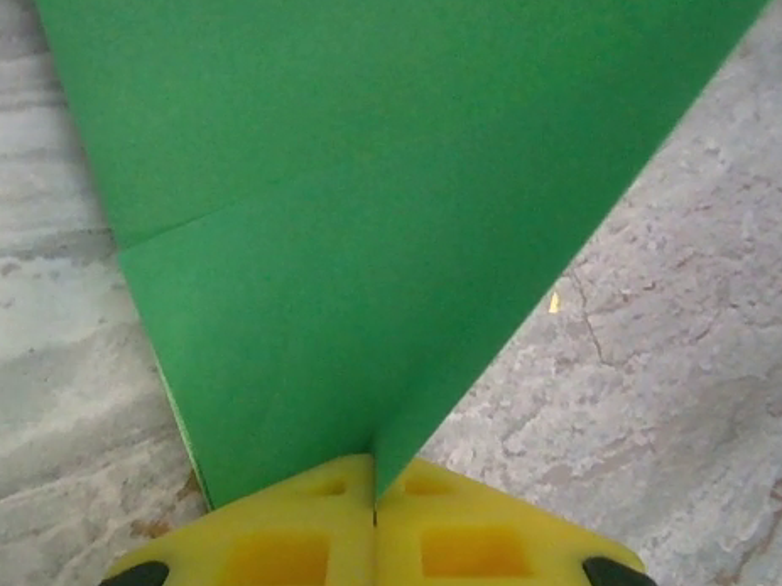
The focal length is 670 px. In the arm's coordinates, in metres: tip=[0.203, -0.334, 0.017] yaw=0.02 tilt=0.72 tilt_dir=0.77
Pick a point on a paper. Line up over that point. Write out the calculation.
Paper: at (385, 124)
Where the gripper would land: (358, 486)
Error right in the picture ≈ 0.003 m
Error up in the picture ≈ 0.052 m
Picture right, in the arm's axes = (cos(yaw), sin(yaw)) = (cos(0.02), sin(0.02)) = (1.000, 0.020)
Picture up, in the arm's axes = (-sin(yaw), cos(yaw)) = (-0.020, 1.000)
Move = error right · picture right + error up · picture up = 0.003 · (1.000, 0.020) + 0.052 · (-0.020, 1.000) = (0.002, 0.052) m
New position = tip + move = (0.203, -0.334) + (0.002, 0.052) = (0.205, -0.282) m
Length of the move = √(0.002² + 0.052²) = 0.052 m
Lined up already (within 0.02 m)? 0.052 ≥ 0.02, so no
